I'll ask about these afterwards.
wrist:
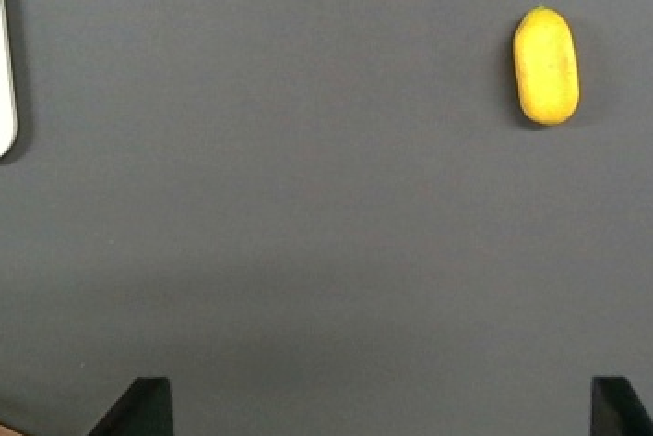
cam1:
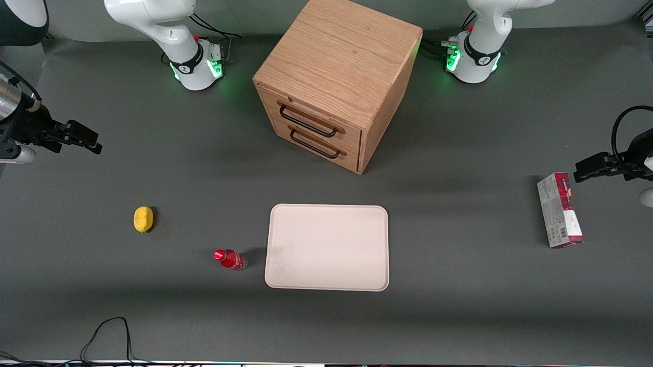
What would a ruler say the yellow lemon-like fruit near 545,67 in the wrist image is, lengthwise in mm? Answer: approximately 87 mm
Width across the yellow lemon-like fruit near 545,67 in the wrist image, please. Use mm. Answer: approximately 47 mm
